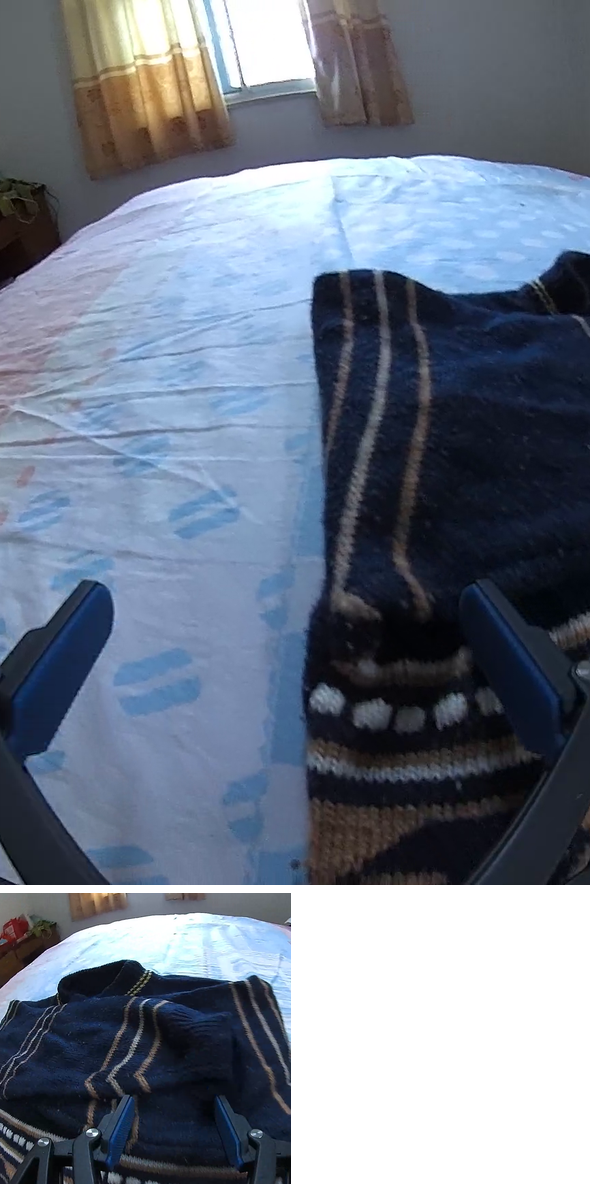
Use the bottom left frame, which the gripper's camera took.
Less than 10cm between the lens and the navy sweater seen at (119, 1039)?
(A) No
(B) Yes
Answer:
A
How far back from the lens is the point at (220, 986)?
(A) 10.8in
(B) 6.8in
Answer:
B
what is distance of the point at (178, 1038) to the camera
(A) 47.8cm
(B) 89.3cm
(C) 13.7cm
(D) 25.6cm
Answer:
C
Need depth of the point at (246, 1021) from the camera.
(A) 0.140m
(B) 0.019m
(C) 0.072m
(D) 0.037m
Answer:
A
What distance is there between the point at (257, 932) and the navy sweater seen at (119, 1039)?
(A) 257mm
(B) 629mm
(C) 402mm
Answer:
B
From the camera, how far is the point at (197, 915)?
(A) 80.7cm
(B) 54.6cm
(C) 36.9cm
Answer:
A
